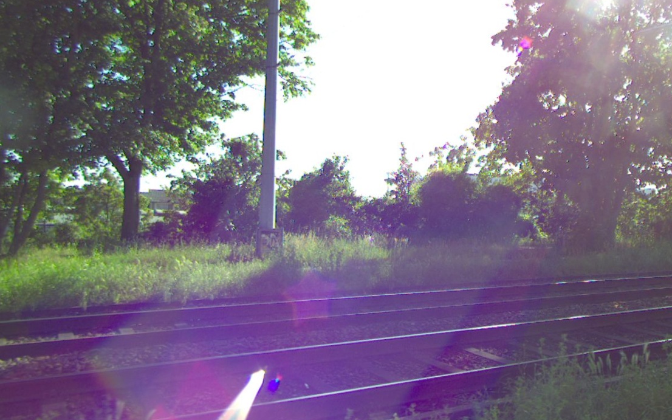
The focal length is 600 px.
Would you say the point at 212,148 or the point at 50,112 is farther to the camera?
the point at 212,148

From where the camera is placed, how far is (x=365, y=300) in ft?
31.3

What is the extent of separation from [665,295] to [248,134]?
21.2 m

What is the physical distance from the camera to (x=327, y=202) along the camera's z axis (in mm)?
28276

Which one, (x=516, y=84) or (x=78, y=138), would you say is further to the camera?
(x=516, y=84)

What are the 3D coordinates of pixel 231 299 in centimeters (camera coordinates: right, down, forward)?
(-157, 132, 936)

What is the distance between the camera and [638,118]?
24.4m

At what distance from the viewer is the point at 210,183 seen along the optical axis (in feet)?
85.5

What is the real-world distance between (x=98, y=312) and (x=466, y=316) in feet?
15.4

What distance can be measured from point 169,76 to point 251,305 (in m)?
11.4

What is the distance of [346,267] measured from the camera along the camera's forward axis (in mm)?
11120

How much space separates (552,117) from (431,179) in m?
6.53

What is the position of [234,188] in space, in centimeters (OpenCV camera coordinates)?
(-443, -90, 2699)

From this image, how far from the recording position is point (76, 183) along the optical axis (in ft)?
97.8

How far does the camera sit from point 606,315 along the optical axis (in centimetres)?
775

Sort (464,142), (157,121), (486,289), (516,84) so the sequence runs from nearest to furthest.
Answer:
(486,289) < (157,121) < (516,84) < (464,142)

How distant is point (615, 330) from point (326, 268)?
5218 millimetres

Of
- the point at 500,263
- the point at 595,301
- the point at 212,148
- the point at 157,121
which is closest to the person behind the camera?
the point at 595,301

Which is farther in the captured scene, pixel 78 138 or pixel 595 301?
pixel 78 138

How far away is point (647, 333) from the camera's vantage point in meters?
6.85

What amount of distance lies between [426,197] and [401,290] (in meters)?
19.1

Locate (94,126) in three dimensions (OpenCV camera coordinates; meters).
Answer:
(-6.25, -2.11, 16.29)

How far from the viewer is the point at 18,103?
1519cm
